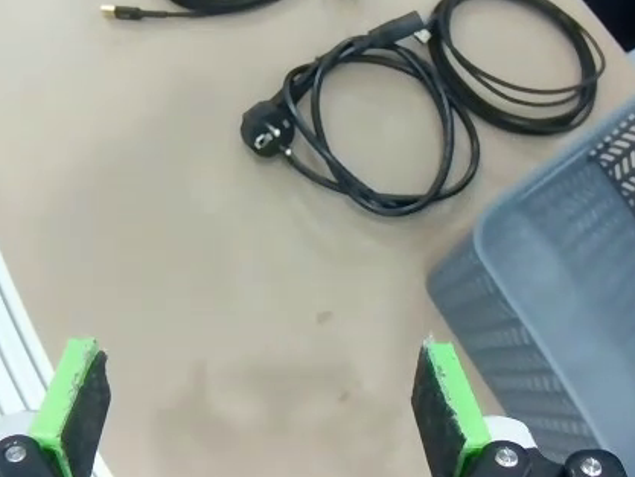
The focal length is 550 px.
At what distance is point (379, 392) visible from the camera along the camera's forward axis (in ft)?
1.262

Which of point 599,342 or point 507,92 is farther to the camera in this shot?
point 507,92

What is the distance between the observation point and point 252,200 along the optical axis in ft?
1.347

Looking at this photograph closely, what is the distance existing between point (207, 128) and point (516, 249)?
26.1 cm

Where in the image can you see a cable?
[373,121]

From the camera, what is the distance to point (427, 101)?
44.8 centimetres

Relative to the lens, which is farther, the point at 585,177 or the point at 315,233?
the point at 585,177

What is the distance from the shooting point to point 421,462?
374 mm

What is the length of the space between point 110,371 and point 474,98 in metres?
0.358

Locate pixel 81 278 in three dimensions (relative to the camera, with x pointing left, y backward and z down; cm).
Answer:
(17.3, -38.3, 3.1)

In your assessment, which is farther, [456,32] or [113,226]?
[456,32]

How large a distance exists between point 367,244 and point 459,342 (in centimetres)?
10.0

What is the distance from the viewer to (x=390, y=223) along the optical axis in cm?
41.7

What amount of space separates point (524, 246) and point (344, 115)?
7.02 inches

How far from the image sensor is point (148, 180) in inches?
15.99

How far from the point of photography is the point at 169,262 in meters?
0.392

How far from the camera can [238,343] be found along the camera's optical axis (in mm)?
383

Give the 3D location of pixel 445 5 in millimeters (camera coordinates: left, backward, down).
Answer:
(-116, -458, -208)
